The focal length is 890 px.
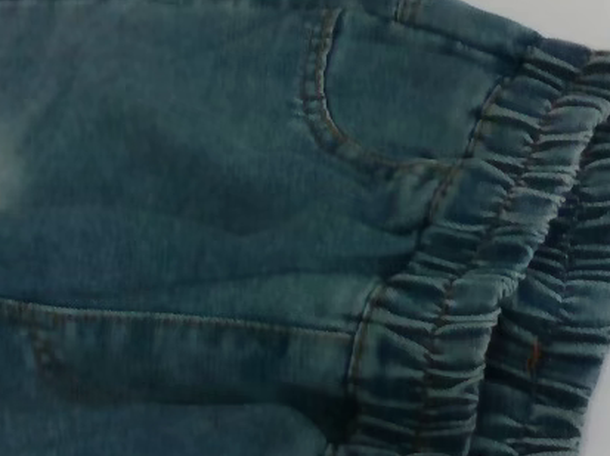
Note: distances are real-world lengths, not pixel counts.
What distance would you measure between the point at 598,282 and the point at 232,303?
12.6 cm

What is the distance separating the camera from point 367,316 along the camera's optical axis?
0.975 ft

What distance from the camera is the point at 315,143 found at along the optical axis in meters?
0.355

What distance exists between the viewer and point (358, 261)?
1.012 feet

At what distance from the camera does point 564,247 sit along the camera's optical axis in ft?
1.005

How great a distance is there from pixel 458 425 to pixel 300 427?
51mm

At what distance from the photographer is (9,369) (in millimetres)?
355

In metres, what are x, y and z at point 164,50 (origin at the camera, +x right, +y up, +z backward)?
(-0.063, 0.079, -0.407)

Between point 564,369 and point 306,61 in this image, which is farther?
point 306,61

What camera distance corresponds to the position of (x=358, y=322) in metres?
0.297

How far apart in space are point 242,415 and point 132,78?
0.178 meters

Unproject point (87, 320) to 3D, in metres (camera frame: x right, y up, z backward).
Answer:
(-0.083, -0.036, -0.344)

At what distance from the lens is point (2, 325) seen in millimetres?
361

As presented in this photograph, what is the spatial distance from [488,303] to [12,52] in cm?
28.1

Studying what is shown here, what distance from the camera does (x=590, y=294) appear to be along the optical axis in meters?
0.294

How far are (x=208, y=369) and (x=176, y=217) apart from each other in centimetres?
6.8

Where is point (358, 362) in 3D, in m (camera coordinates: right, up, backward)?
(0.018, -0.044, -0.293)

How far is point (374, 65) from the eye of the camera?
0.362m

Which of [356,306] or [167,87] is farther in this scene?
[167,87]

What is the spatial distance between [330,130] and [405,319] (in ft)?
0.320
